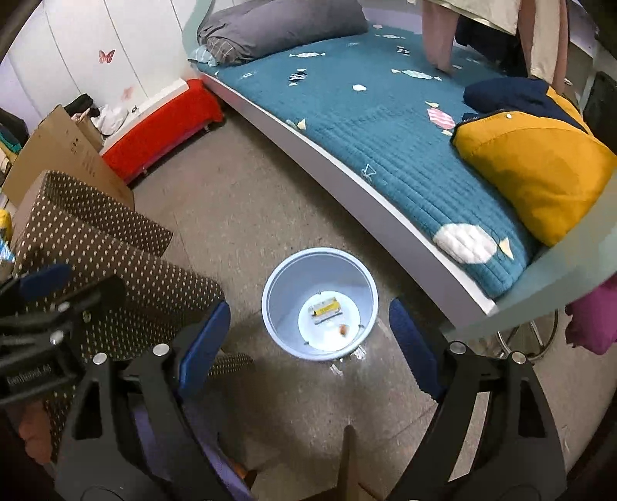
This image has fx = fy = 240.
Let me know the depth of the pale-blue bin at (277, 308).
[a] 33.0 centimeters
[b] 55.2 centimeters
[b]
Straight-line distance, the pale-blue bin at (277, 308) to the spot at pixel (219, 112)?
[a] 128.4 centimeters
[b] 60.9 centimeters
[a]
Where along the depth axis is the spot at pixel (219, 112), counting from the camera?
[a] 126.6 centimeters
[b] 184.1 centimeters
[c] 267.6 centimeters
[a]
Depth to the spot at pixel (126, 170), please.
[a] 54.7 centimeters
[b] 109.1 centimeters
[b]
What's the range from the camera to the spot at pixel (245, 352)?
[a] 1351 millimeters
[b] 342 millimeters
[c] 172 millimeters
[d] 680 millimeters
[d]
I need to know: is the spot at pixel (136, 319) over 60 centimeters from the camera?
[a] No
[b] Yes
[a]
